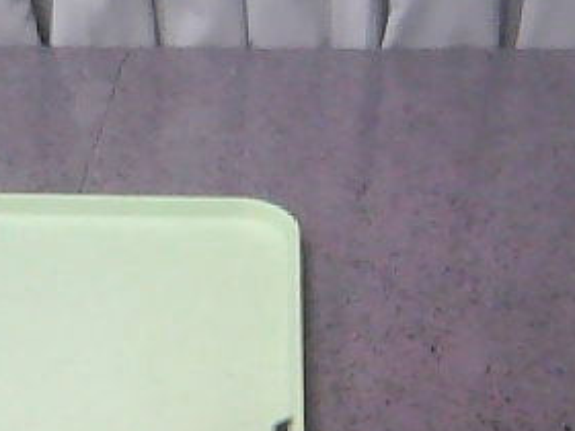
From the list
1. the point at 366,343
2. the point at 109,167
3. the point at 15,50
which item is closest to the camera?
the point at 366,343

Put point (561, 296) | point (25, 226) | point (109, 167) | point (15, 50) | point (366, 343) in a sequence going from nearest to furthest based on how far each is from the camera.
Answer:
point (366, 343) < point (561, 296) < point (25, 226) < point (109, 167) < point (15, 50)

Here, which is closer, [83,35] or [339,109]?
[339,109]

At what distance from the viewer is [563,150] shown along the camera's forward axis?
0.623 metres

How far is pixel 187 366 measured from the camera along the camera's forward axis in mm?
445

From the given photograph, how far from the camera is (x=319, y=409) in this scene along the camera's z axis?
426 mm

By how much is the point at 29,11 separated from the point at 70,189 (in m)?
0.246

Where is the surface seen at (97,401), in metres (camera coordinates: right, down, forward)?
(-0.081, 0.079, 0.424)

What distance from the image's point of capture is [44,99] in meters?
0.676

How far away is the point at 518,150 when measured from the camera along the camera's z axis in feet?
2.041

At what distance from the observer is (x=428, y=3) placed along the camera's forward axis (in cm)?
73.6

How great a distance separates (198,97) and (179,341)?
0.857ft

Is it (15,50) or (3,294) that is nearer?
(3,294)

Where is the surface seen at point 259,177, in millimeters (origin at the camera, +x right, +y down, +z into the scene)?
(-16, -22, 592)

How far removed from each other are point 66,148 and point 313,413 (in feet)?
0.897

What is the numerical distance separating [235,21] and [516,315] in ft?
1.206

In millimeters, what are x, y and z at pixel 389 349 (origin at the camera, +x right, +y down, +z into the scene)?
(46, 61, 460)

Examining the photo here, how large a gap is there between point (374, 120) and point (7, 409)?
0.326 meters

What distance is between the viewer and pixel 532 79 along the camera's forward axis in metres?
0.713

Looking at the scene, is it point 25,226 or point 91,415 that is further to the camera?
point 25,226

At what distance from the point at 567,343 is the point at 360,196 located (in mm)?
155

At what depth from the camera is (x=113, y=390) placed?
16.96 inches

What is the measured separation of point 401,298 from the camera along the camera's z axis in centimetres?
49.3
